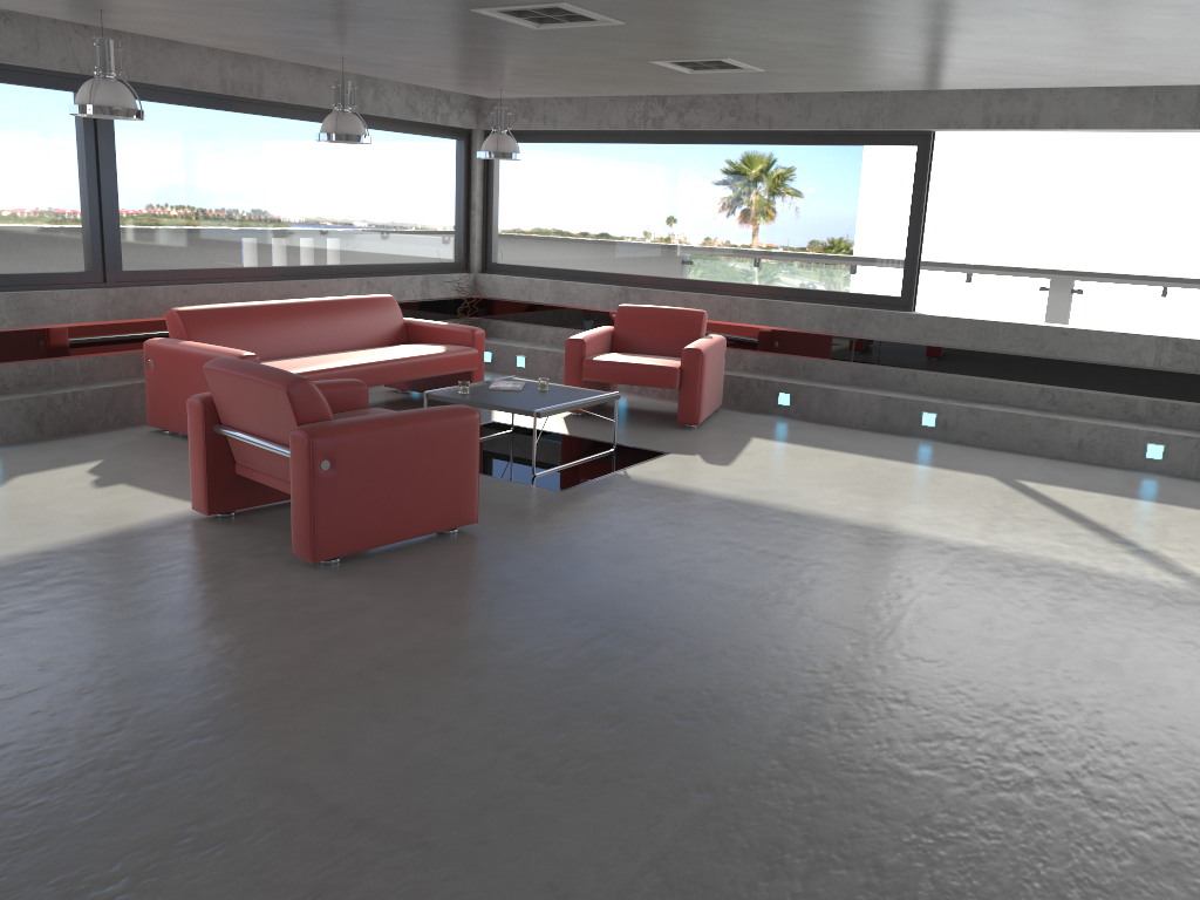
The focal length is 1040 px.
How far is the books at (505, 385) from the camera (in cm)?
752.7
